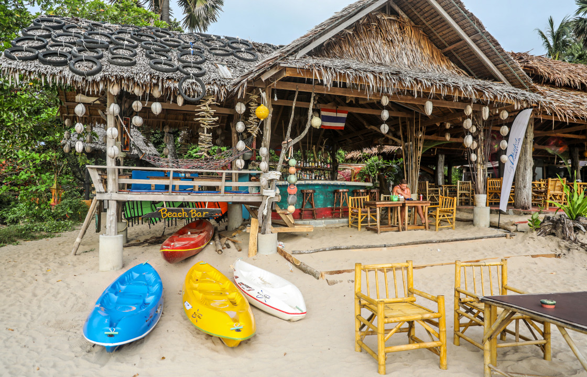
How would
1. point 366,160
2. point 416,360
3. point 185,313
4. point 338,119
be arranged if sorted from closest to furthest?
point 416,360
point 185,313
point 338,119
point 366,160

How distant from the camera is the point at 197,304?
430 cm

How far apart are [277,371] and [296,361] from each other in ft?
0.82

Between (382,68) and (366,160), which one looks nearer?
(382,68)

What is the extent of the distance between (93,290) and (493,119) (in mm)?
9958

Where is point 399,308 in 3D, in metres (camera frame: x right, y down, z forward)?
(1.04, 1.17, 3.23)

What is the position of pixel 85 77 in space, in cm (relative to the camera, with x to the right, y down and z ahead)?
(-369, -196, 585)

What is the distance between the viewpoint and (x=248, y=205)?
8.25m

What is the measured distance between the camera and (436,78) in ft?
22.0

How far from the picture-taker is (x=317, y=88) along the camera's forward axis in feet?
22.4

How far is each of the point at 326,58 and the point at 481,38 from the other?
368cm

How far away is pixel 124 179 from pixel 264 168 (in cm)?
268

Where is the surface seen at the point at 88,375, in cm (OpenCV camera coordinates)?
(-219, 200, 353)

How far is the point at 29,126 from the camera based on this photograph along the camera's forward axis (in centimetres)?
788

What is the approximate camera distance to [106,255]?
6051 mm

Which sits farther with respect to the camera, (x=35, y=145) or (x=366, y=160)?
(x=366, y=160)

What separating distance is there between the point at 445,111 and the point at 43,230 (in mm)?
12383

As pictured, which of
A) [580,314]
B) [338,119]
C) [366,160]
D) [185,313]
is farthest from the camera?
[366,160]

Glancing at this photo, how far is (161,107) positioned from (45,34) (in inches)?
104

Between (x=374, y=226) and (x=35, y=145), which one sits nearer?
(x=374, y=226)

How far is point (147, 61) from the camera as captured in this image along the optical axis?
648 centimetres

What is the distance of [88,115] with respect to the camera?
858 cm

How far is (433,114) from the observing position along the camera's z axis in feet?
31.7
